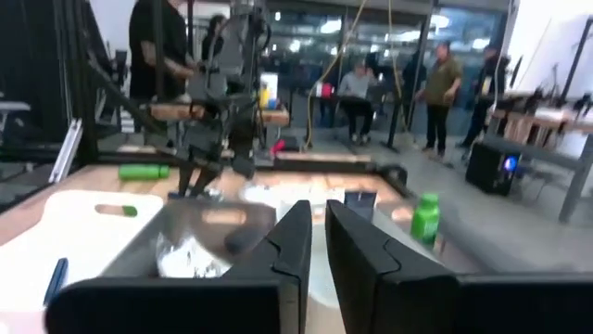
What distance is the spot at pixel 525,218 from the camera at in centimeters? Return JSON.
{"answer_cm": 273}
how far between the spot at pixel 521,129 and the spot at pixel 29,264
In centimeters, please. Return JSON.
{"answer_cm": 411}
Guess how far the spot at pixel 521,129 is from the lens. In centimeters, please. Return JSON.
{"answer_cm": 330}
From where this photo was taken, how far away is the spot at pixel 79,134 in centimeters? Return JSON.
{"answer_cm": 68}
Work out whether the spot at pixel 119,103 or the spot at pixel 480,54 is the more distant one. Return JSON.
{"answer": "spot at pixel 480,54"}
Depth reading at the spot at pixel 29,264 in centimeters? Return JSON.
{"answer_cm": 34}
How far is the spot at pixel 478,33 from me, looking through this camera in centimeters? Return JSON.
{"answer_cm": 439}
